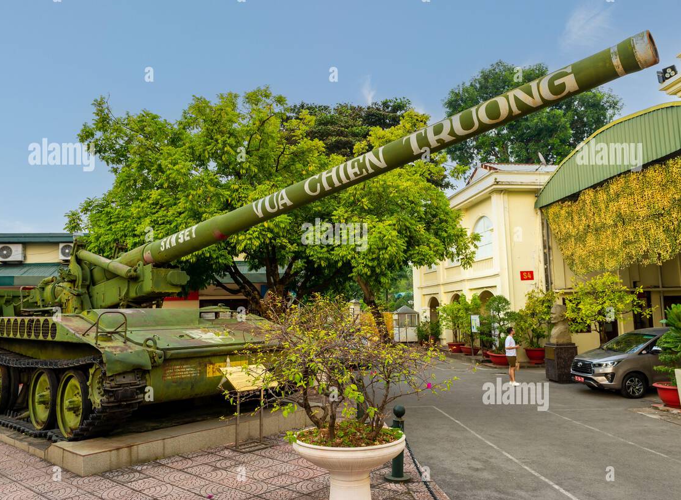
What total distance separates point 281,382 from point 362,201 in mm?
9205

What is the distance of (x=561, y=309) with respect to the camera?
1601 cm

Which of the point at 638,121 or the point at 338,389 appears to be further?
the point at 638,121

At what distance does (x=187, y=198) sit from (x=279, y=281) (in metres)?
3.96

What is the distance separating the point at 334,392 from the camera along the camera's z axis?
4.92 meters

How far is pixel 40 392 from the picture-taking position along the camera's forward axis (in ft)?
27.4

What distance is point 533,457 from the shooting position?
7.23m

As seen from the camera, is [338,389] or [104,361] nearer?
[338,389]

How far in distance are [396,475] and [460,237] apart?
10154 mm

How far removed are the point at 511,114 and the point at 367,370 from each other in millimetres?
2644

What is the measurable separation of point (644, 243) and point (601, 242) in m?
1.65

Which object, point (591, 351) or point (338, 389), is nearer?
point (338, 389)

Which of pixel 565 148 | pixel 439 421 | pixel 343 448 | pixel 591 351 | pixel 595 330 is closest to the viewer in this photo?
pixel 343 448

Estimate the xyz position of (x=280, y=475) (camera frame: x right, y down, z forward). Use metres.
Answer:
(-0.71, 2.68, 6.21)

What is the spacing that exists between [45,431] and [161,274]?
9.31 ft

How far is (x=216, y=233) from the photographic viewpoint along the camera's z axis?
711 centimetres

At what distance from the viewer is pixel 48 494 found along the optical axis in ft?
18.5

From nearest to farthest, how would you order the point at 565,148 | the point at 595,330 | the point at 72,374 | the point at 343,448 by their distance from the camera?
the point at 343,448 < the point at 72,374 < the point at 595,330 < the point at 565,148

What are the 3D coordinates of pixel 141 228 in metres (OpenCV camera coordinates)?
(-4.73, -0.50, 12.59)

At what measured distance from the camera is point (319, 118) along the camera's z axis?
27.4 meters

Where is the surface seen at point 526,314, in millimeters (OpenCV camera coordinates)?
(6521, 2259, 18666)

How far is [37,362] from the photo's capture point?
788 cm

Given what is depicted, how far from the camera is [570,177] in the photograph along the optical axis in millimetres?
18242
